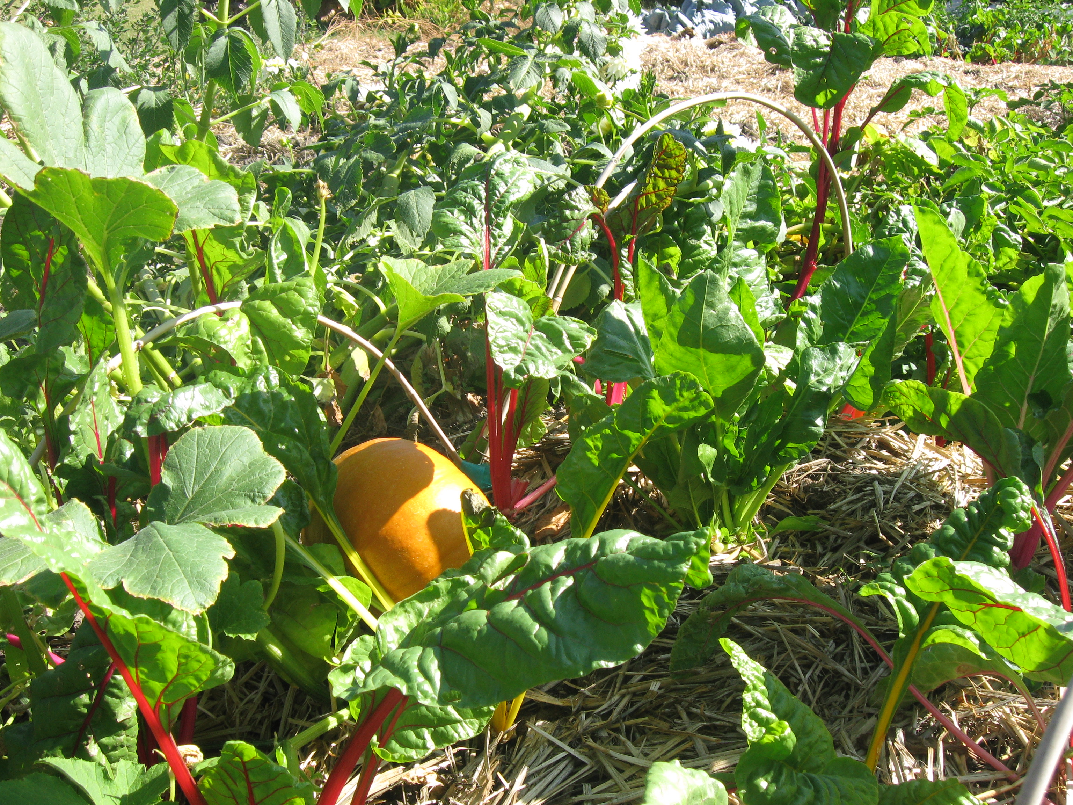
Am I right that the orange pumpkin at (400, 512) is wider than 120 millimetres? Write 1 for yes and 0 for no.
1
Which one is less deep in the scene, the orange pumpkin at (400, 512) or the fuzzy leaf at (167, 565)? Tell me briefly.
The fuzzy leaf.
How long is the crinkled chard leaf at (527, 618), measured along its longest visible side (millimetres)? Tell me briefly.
Approximately 340 millimetres.
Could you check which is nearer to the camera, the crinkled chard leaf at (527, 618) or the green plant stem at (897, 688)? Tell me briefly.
The crinkled chard leaf, by the look of it.
